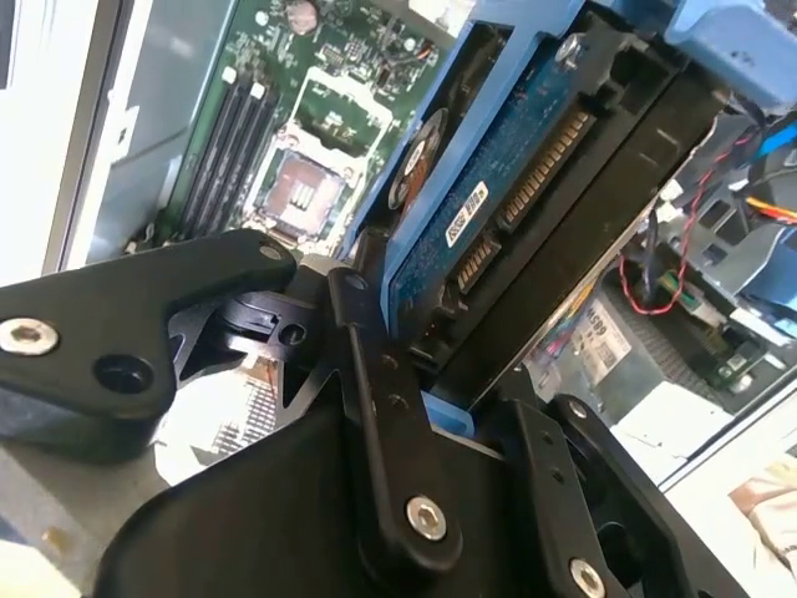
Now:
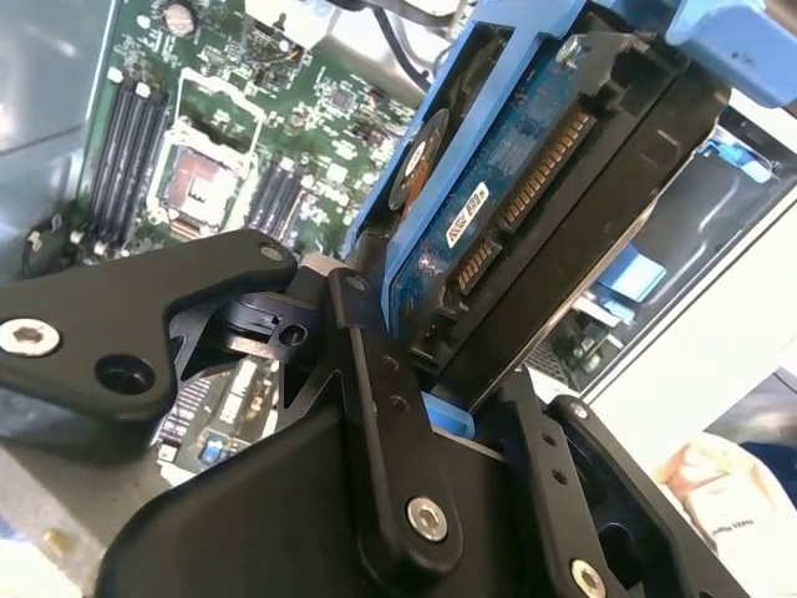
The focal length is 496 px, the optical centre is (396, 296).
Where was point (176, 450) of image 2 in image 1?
hidden
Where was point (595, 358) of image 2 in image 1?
[746, 379]
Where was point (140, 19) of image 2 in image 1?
[258, 15]
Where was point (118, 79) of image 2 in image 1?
[232, 79]
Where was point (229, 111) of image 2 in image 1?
[343, 114]
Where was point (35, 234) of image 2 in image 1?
[132, 245]
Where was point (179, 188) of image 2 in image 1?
[280, 195]
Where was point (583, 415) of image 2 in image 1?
on the gripper
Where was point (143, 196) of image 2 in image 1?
[240, 203]
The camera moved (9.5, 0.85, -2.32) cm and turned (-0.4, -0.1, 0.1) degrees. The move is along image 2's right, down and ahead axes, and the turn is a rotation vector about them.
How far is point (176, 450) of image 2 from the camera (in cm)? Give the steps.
In image 1: hidden, so can't triangulate
Estimated depth ≈ 39.7 cm
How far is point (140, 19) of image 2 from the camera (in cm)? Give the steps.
In image 1: (258, 15)
Lens distortion: small
Without the rotation = (258, 15) rotated by (0.4, 0.1, -0.1) degrees = (258, 11)
Parallax in x = 258 - 140 = 118 px
Pixels from centre = 258 - 396 = -138 px
Depth = (focal length · move right - pixels from centre · move ahead) / parallax = (496 · 9.5 - (-138) · (-2.32)) / 118 = (4712 - 320.16) / 118 = 4391.84 / 118 = 37.2 cm
